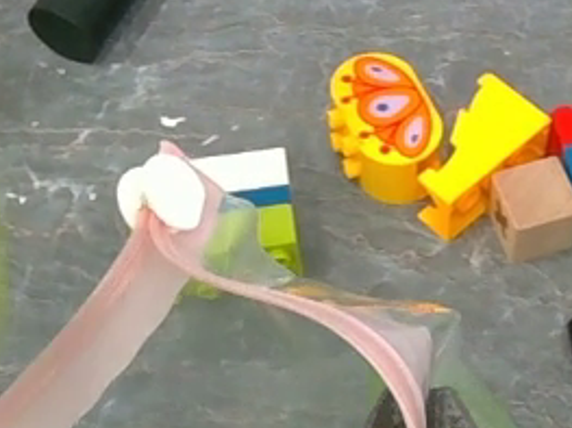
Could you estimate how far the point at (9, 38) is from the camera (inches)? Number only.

19.8

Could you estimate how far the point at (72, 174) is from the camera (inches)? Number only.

17.8

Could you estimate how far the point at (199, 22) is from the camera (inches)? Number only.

19.5

